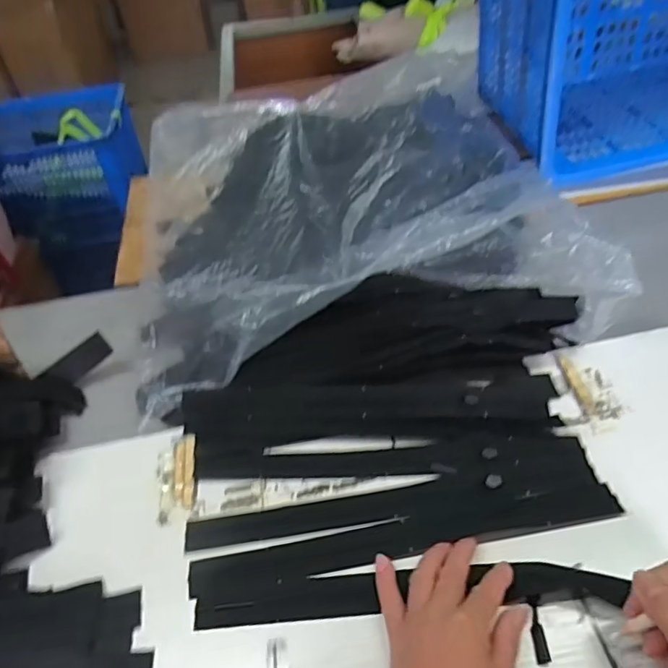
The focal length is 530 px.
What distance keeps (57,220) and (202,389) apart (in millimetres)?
1215

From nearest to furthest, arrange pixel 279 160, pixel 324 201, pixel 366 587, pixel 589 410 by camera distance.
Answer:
pixel 366 587 → pixel 589 410 → pixel 324 201 → pixel 279 160

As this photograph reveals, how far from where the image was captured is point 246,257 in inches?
23.79

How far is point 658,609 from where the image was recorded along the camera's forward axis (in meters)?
0.324

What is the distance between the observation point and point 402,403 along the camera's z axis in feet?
1.704

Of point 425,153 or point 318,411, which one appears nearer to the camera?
point 318,411

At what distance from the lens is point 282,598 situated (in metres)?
0.408

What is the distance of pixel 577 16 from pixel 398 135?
48.4 cm

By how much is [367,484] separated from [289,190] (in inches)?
14.12

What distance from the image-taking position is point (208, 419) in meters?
0.523

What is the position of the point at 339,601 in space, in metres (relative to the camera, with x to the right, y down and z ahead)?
(0.004, 0.202, 0.402)

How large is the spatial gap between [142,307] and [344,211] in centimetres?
26.5

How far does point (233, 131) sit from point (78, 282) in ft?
3.273

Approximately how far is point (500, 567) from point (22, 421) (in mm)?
453

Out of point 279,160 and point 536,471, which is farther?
point 279,160

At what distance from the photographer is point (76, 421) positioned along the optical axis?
0.560 metres

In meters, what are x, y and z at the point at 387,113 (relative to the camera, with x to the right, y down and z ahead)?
(0.072, -0.298, 0.722)

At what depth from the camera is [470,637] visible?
33.0cm

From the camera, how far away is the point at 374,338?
550 millimetres

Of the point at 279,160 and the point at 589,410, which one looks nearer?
the point at 589,410

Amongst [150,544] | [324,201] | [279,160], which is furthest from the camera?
[279,160]

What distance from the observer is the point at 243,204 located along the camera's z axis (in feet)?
2.203

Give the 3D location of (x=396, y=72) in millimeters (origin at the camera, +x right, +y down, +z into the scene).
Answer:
(103, -430, 879)
